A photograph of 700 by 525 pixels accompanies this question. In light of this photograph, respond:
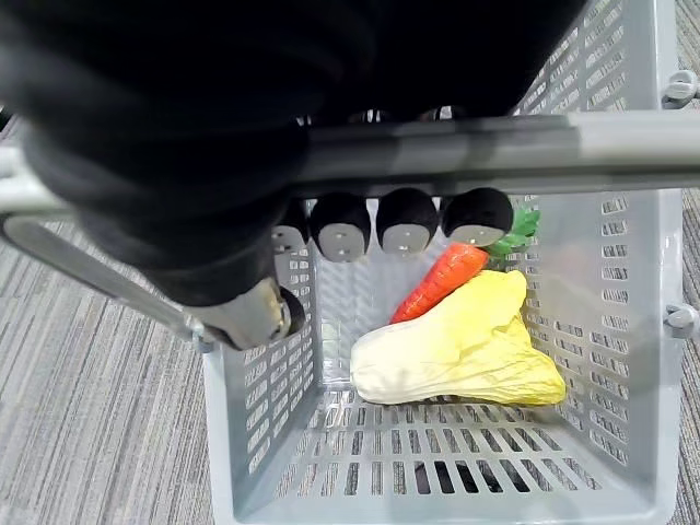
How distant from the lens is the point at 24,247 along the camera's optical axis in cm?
8.8

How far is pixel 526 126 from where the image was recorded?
67 millimetres

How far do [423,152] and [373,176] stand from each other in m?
0.012

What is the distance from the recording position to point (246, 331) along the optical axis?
90mm

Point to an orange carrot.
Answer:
(436, 282)

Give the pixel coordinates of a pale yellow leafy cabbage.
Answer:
[459,349]

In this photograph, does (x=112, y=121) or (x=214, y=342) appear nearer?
(x=112, y=121)

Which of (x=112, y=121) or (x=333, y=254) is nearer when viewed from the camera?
(x=112, y=121)

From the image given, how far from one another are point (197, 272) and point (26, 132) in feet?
0.100

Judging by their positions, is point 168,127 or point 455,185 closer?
point 168,127

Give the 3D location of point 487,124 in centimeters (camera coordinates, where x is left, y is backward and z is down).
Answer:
(-3.0, -6.9, -3.1)

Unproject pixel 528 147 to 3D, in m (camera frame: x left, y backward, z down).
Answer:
(-0.038, -0.067, -0.026)

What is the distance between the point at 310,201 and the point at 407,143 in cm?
3.3

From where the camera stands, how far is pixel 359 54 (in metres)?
0.051

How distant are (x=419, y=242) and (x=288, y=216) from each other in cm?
3.4

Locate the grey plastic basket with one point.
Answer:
(629, 220)

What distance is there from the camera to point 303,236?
9.0 cm

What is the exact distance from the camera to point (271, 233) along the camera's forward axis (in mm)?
68

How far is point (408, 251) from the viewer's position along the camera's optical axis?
8.7cm

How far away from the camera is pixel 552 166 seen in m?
0.069
